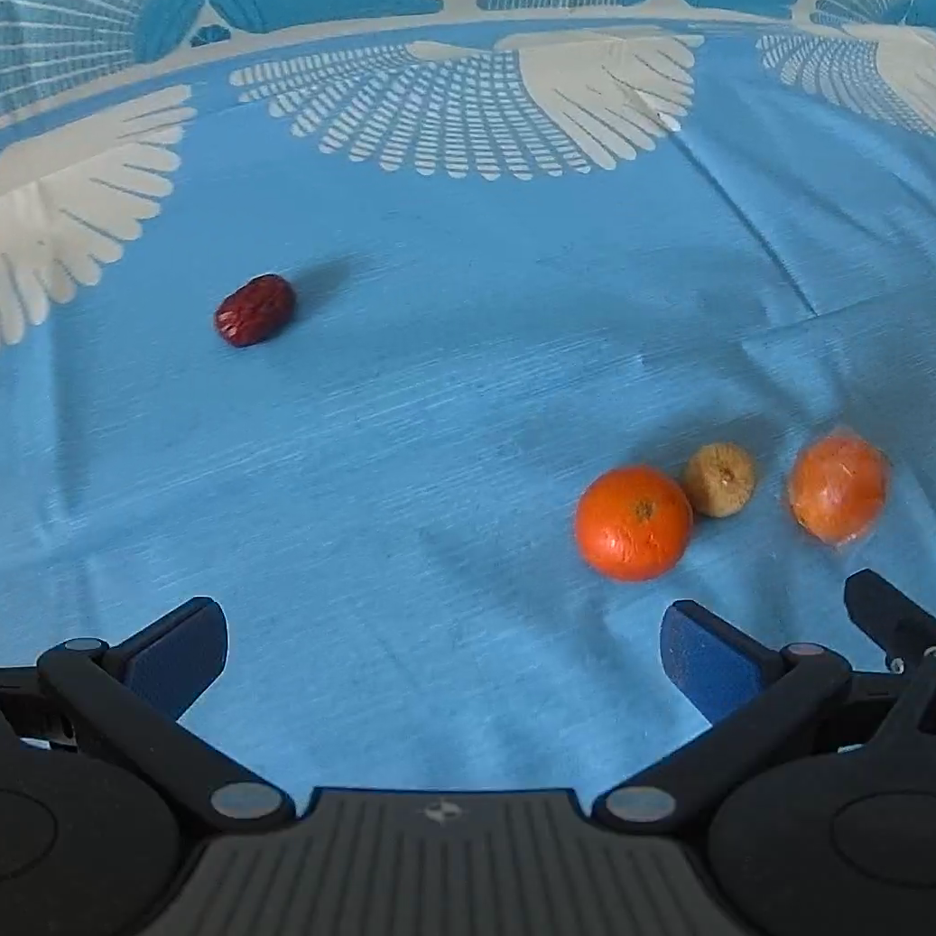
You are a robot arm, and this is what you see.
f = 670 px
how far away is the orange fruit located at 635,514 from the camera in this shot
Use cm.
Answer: about 19.5 cm
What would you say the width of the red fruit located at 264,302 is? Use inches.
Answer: about 0.8 in
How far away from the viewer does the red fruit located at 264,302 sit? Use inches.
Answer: about 9.3 in
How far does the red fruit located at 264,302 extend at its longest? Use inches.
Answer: about 1.2 in
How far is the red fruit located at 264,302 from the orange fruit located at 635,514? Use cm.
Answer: about 15.0 cm
